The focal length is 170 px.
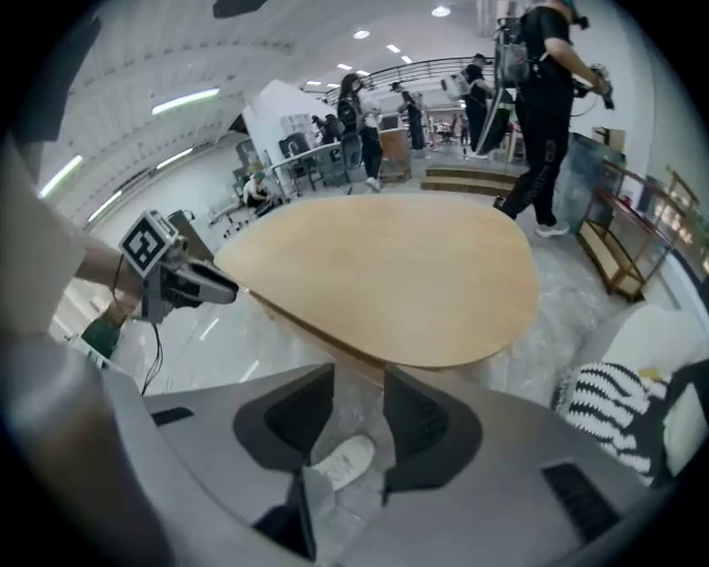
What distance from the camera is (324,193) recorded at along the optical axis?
272.6 cm

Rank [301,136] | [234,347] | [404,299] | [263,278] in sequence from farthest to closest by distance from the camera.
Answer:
[301,136] > [234,347] > [263,278] > [404,299]

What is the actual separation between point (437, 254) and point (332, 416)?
22.48 inches

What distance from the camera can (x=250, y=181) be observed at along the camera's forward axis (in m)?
2.755

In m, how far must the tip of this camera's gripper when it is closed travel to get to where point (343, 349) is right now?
0.088

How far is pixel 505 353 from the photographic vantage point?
1.573ft

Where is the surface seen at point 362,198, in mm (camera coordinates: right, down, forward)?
(15, -294, 536)

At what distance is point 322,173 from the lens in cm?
296.1

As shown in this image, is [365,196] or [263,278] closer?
[263,278]

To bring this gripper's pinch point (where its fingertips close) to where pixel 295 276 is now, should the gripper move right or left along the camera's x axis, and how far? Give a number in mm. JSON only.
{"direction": "left", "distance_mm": 109}

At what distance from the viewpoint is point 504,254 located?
8.76 inches

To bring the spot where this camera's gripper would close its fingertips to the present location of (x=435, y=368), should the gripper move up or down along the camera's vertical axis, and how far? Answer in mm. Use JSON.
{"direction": "down", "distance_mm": 28}

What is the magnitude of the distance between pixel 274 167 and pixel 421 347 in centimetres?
437.0

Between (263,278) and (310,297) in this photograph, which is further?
(263,278)

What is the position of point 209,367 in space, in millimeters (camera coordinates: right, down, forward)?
(-809, 451, 681)

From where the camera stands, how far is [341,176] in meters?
2.795

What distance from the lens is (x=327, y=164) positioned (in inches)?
109.01

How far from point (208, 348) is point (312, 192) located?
124.42 inches

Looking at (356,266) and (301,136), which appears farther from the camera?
(301,136)

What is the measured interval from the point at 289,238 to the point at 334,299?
0.293 meters

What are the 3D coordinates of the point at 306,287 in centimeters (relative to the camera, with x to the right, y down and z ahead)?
(-8.5, 0.5, 26.8)

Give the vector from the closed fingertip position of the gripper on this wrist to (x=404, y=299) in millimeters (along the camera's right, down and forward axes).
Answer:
(66, -34, 102)

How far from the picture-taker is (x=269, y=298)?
0.883 feet

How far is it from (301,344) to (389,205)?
2.117 ft

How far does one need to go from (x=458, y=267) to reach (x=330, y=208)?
0.452 meters

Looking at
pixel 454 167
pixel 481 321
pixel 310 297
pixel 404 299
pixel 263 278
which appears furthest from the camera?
pixel 454 167

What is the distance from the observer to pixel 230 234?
2.518 metres
